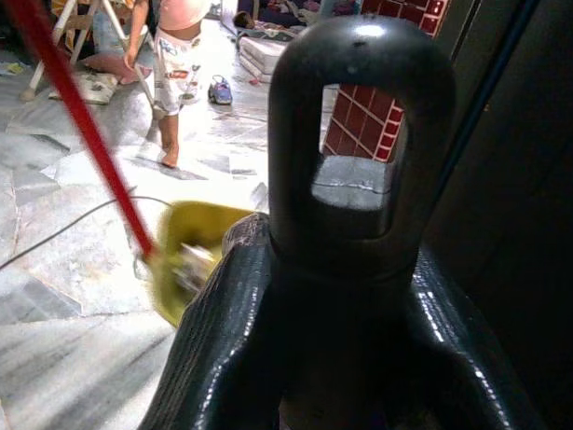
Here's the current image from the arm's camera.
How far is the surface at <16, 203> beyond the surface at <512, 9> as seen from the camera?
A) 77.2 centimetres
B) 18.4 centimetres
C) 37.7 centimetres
A)

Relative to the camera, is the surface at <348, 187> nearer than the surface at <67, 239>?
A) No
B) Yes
B)

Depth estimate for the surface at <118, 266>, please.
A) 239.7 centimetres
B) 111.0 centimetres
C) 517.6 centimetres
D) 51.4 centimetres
B)

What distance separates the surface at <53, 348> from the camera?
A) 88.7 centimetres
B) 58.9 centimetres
A)

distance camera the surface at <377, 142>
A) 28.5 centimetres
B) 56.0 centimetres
B)

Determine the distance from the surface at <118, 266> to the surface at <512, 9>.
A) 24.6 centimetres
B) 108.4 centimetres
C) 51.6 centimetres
B)

